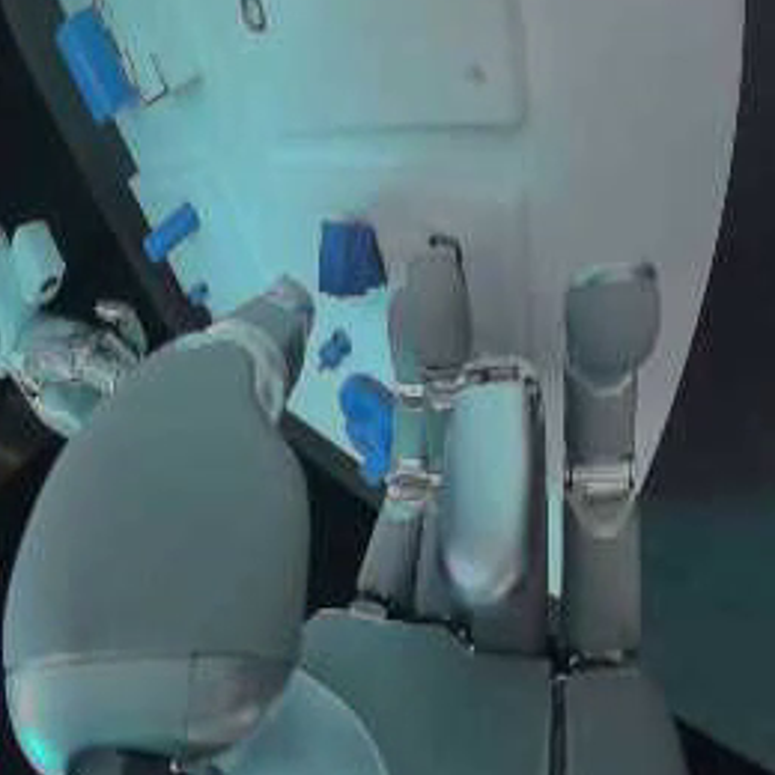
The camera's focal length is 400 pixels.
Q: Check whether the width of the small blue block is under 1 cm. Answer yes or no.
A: no
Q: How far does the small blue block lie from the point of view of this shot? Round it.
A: 15 cm
